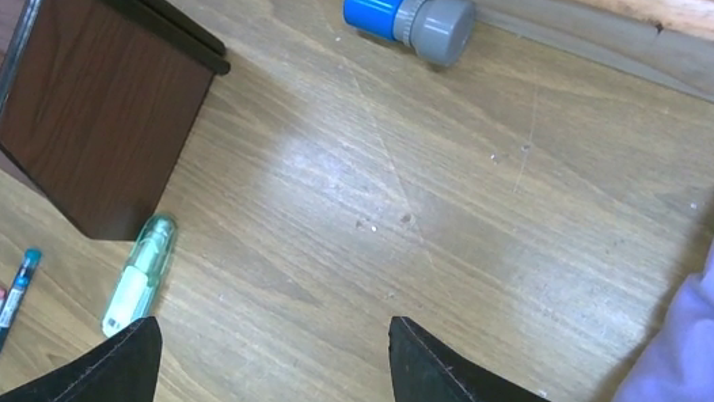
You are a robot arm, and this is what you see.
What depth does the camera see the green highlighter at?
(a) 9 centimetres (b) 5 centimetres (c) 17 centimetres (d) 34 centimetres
(d) 34 centimetres
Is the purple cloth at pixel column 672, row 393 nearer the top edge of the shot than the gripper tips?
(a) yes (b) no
(b) no
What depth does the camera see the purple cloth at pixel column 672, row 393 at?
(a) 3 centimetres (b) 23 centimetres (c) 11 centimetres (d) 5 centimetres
(b) 23 centimetres
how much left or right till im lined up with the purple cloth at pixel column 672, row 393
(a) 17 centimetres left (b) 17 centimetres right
(b) 17 centimetres right
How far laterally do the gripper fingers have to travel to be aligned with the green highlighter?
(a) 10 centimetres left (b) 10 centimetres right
(a) 10 centimetres left
